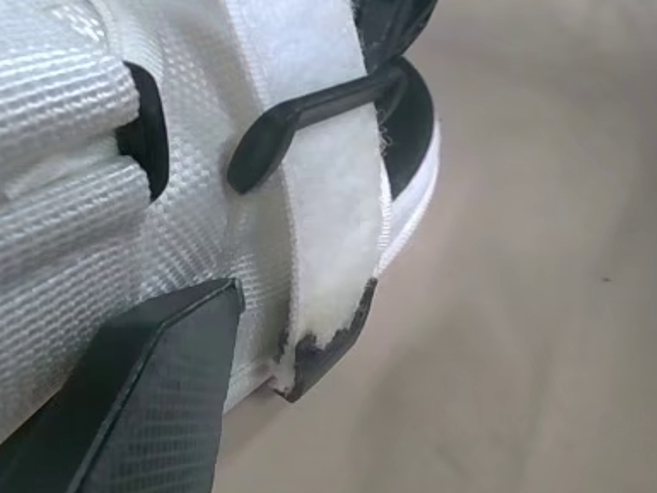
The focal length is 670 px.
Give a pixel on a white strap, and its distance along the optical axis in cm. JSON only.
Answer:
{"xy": [294, 87], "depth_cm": 9.3}

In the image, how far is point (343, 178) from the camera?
10.1 centimetres

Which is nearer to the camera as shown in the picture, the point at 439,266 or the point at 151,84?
the point at 151,84

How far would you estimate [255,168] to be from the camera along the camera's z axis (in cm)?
9.1

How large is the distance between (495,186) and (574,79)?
63 mm

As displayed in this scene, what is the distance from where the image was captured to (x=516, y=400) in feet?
0.402

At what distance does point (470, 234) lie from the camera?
0.150 metres

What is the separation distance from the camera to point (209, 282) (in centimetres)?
9.6

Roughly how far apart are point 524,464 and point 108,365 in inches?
2.95

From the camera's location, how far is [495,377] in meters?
0.125

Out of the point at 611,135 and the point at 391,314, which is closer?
the point at 391,314

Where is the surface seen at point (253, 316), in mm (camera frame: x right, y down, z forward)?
(-12, 11, 109)

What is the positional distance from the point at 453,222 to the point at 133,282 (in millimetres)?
85

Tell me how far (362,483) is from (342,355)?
0.080 feet

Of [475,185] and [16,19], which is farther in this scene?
[475,185]

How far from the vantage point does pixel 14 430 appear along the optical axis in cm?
7.0

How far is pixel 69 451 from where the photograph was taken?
6.3cm

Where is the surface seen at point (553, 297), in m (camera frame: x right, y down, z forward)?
(0.049, 0.011, 0.141)
